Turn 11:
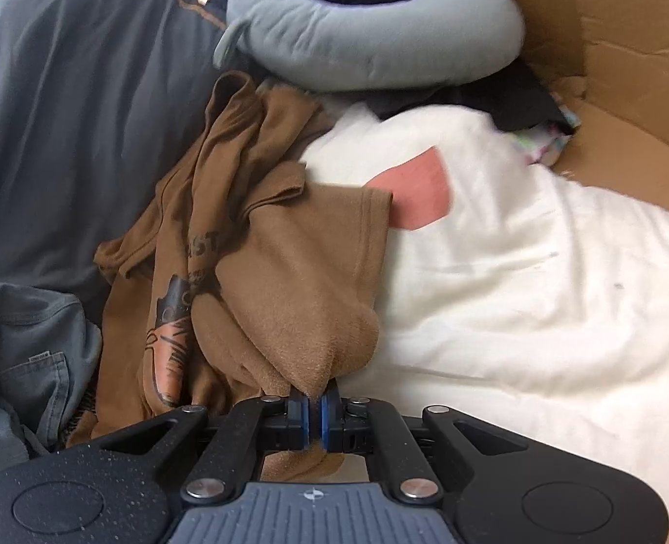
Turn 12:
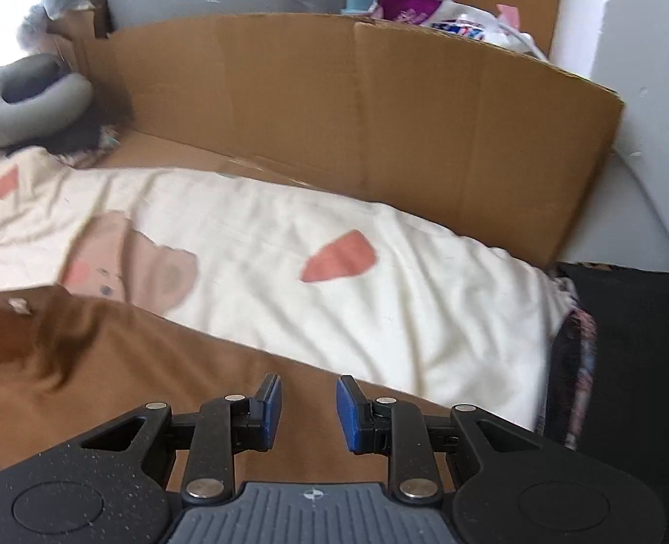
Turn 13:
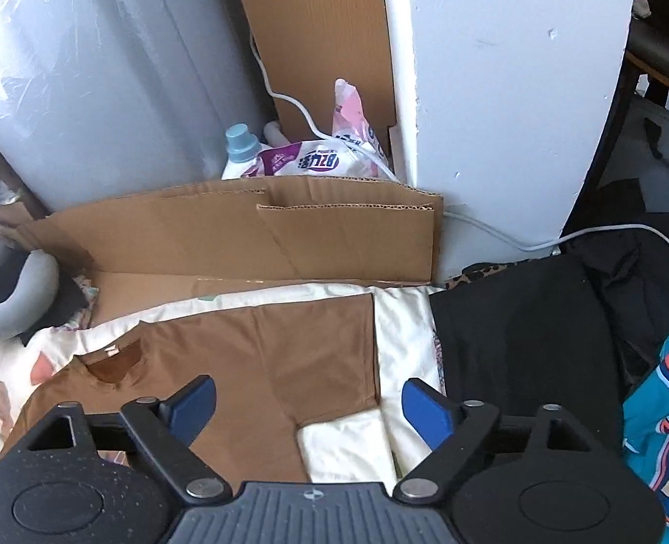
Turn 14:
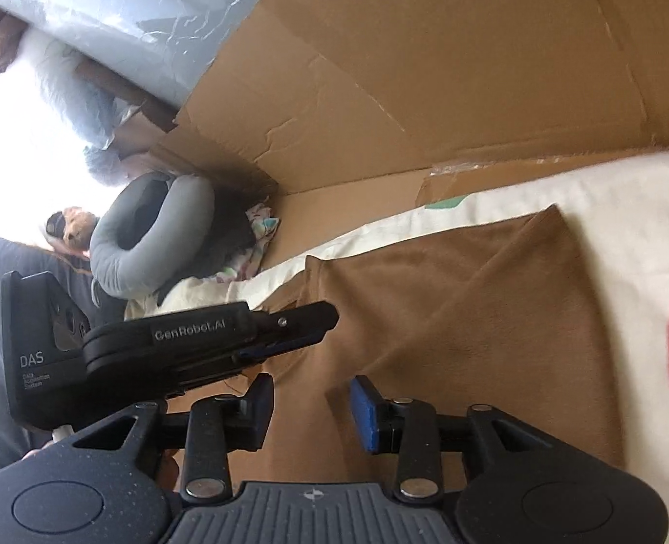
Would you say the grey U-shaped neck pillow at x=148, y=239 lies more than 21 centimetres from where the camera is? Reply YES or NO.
YES
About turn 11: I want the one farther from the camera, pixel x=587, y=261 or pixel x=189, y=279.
pixel x=189, y=279
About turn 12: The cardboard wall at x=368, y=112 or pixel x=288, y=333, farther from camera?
cardboard wall at x=368, y=112
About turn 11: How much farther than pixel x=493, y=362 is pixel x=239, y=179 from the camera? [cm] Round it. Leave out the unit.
9
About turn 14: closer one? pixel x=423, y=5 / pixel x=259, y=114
pixel x=423, y=5
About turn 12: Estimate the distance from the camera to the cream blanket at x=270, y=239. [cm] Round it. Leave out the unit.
37
